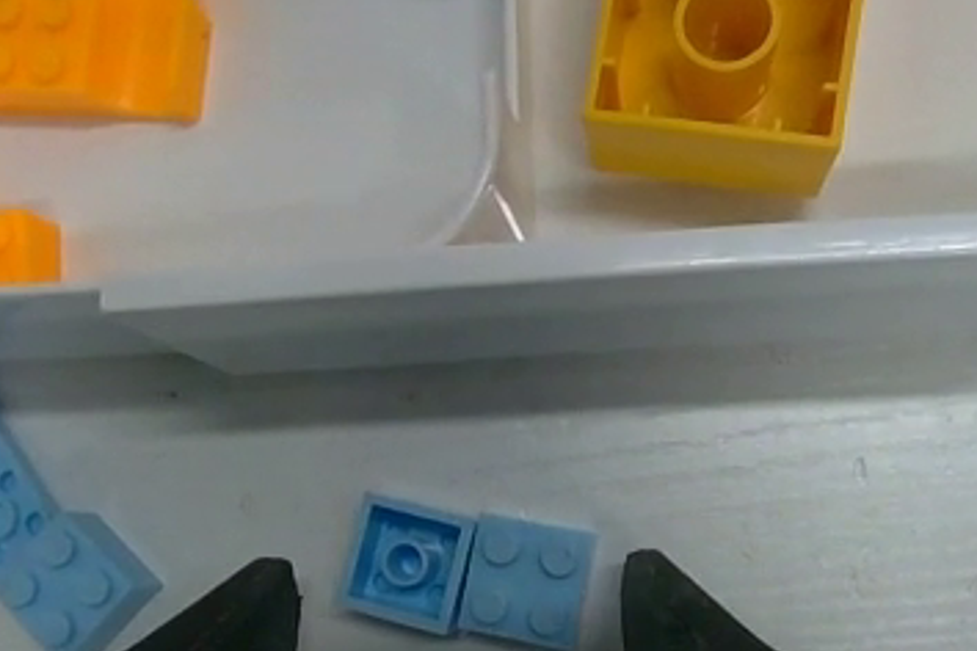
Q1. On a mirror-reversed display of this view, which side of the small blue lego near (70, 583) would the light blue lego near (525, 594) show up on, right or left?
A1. Left

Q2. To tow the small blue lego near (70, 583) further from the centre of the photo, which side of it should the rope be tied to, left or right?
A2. Left

